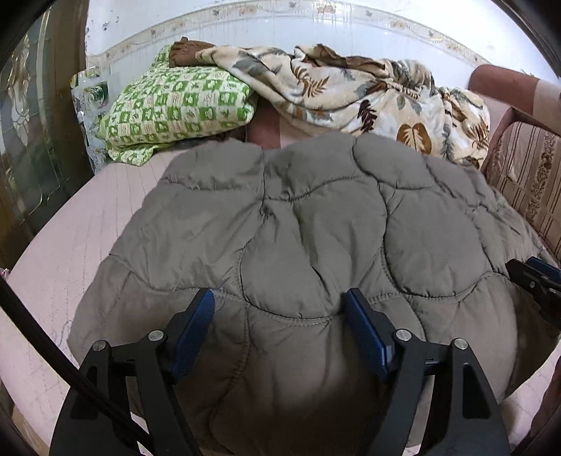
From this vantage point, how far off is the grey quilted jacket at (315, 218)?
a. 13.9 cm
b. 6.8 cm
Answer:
a. 13.9 cm
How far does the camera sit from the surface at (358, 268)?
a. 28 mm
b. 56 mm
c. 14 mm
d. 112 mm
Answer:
d. 112 mm
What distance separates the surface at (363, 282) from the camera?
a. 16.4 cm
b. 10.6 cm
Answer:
b. 10.6 cm
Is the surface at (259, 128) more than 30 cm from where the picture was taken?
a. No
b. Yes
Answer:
b. Yes
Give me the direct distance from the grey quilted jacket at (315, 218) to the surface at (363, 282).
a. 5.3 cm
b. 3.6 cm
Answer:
a. 5.3 cm
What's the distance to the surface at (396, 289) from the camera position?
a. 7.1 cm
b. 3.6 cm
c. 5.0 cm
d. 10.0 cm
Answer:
d. 10.0 cm
